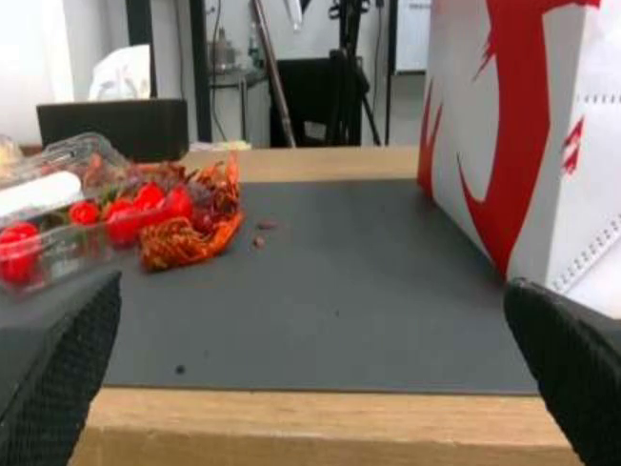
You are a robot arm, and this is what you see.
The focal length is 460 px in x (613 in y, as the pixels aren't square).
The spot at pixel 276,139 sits 2826 mm from the camera.
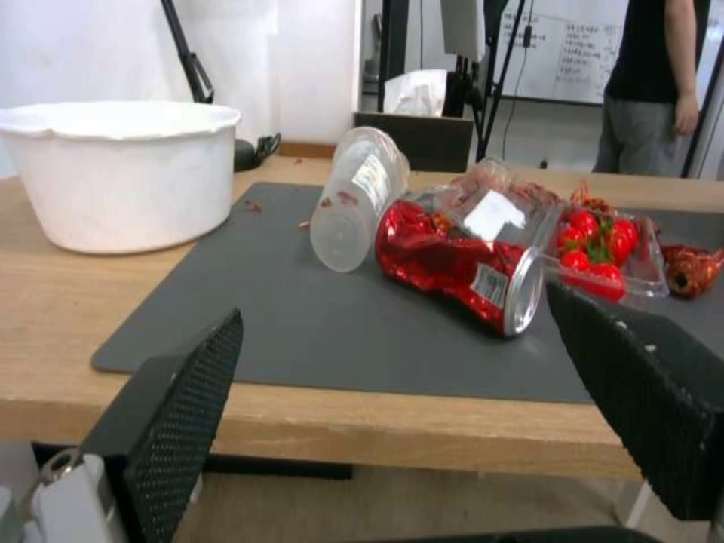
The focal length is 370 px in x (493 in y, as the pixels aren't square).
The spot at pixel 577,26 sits 2354 mm from the camera.
